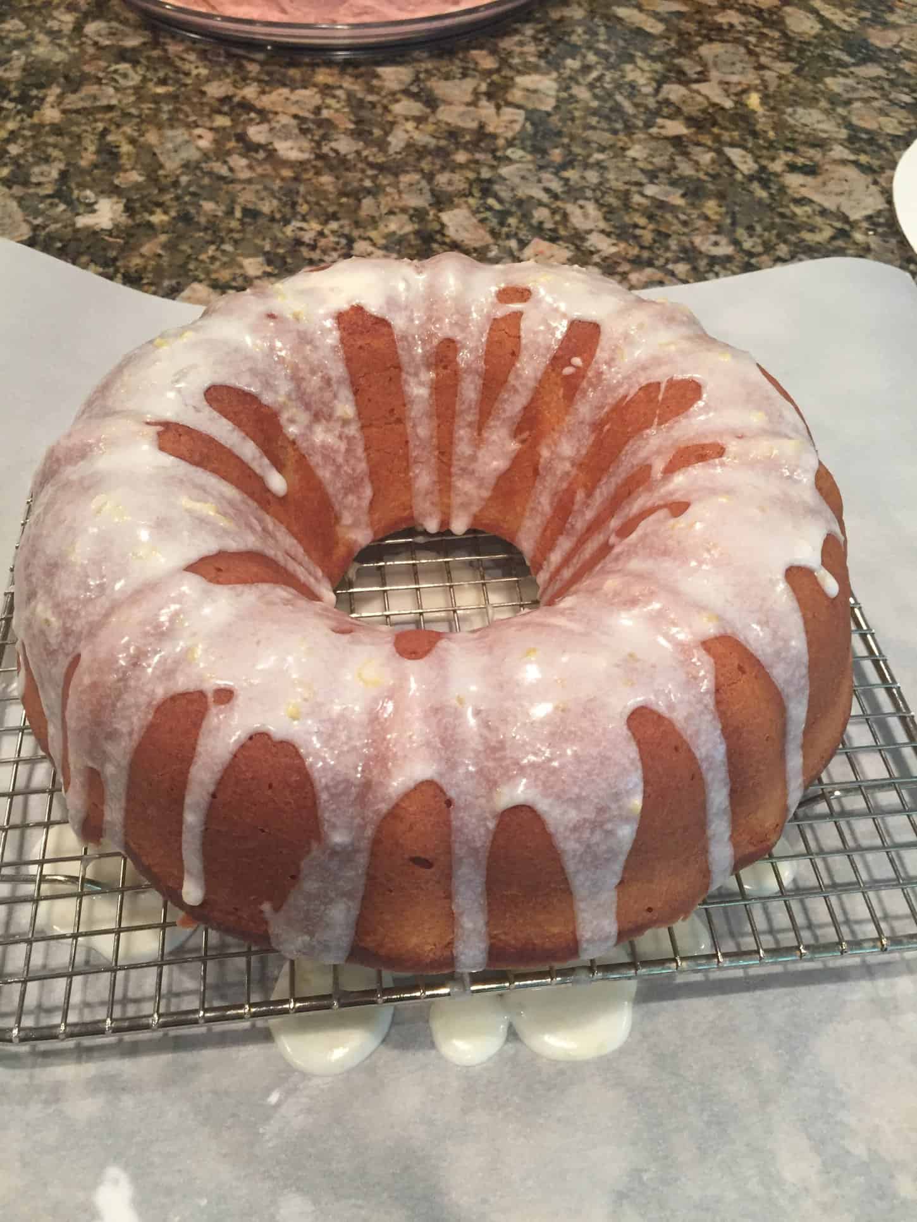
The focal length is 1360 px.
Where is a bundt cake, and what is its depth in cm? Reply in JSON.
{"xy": [437, 725], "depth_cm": 38.4}
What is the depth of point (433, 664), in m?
0.394
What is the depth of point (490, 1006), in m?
0.436
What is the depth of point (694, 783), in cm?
39.5
